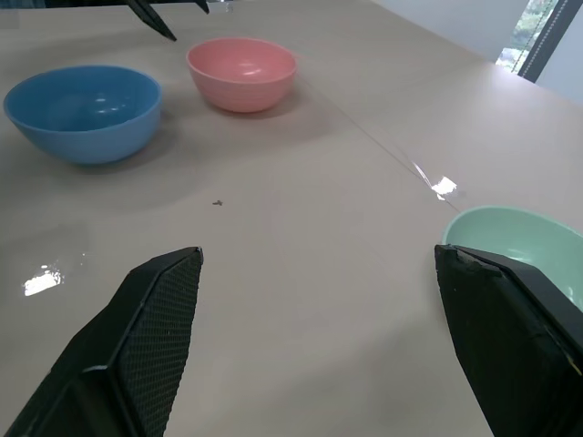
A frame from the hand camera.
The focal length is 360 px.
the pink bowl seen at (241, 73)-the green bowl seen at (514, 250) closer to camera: The green bowl.
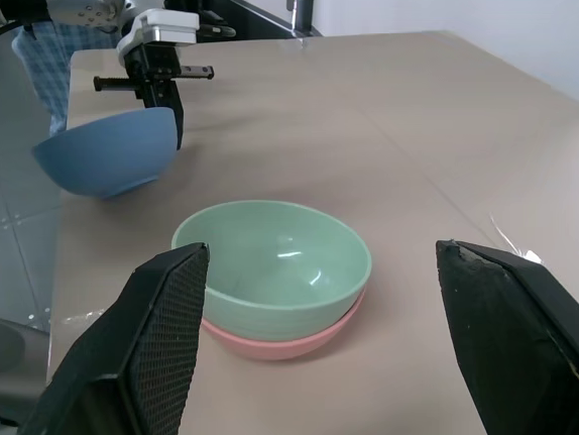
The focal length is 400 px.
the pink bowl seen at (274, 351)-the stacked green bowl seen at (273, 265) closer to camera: The pink bowl.
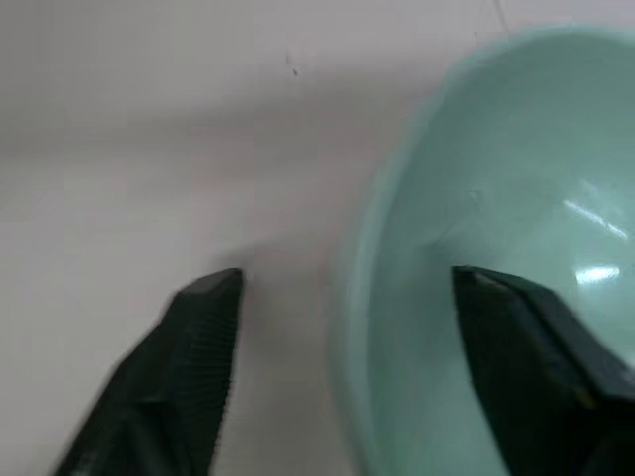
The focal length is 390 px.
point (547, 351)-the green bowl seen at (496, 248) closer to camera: Point (547, 351).
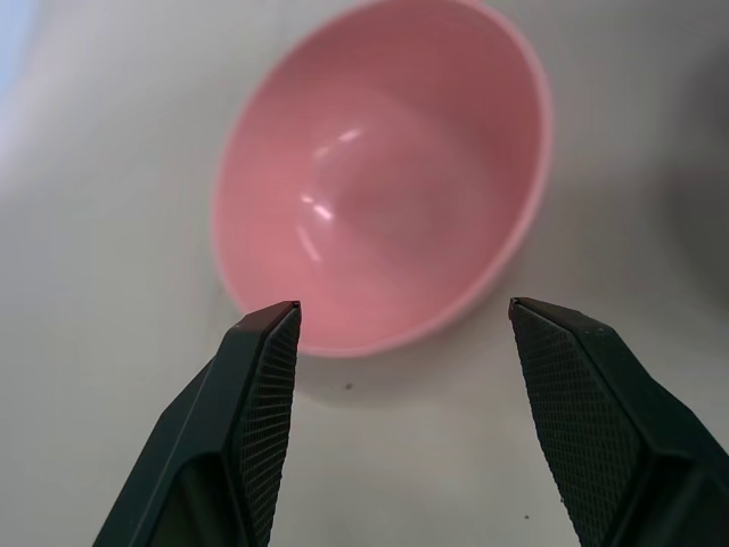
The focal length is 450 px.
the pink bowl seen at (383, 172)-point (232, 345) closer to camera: Point (232, 345).
